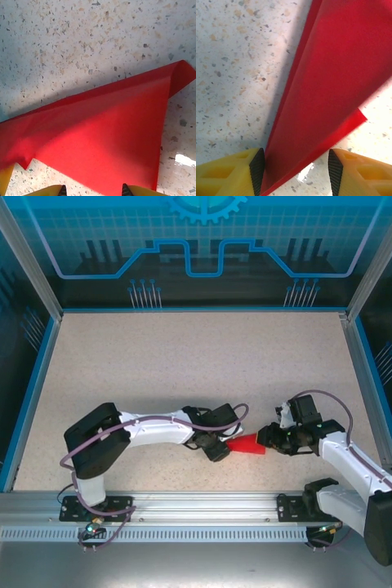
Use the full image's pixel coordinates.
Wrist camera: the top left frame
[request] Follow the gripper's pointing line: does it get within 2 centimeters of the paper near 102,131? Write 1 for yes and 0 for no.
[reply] 1
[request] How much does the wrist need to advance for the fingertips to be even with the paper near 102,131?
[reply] 4.4 centimeters
